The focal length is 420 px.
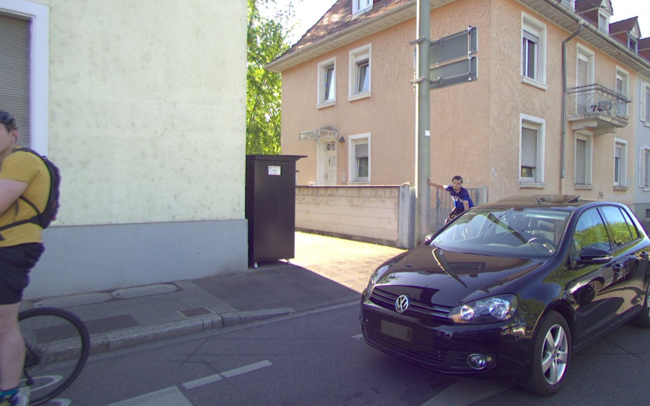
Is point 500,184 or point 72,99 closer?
point 72,99

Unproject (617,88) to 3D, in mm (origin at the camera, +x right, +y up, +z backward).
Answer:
(12749, 4821, -17478)

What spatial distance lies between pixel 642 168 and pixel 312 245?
18925 mm

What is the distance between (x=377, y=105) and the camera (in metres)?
15.5

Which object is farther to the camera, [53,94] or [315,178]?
[315,178]

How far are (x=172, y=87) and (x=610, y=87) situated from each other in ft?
49.1

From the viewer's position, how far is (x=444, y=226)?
4.68 metres

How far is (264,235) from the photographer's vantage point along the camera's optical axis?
7589 mm

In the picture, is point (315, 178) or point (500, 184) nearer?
point (500, 184)

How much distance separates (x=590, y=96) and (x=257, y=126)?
19308mm

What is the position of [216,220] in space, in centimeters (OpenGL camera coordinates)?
(-175, -28, -697)

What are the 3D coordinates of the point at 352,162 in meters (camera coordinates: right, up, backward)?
(1.13, 1.56, -16.81)

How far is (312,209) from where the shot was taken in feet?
42.7

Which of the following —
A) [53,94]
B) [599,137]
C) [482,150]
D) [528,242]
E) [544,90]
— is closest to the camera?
[528,242]

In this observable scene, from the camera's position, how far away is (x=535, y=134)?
1369 centimetres

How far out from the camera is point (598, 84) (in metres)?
14.0

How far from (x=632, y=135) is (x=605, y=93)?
21.1 ft

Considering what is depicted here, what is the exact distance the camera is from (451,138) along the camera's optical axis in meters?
12.9

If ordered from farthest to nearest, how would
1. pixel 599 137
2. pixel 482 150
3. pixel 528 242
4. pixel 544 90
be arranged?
pixel 599 137
pixel 544 90
pixel 482 150
pixel 528 242

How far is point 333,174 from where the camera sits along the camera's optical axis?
60.3ft

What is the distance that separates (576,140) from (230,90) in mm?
13762

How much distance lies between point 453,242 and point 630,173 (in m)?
19.3

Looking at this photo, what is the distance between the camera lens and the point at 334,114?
1756cm
